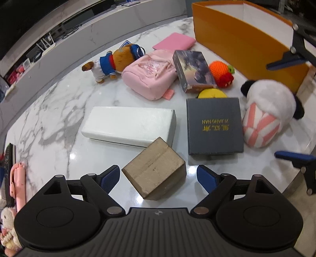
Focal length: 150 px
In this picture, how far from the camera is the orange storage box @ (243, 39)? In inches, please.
7.8 inches
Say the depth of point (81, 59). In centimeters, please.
129.3 centimeters
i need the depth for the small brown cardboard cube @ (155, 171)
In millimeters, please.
150 millimeters
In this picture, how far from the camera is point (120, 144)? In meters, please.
0.238 meters
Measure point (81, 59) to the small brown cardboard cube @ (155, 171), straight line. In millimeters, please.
1635 millimeters
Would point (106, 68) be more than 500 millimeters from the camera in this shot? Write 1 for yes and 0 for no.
0
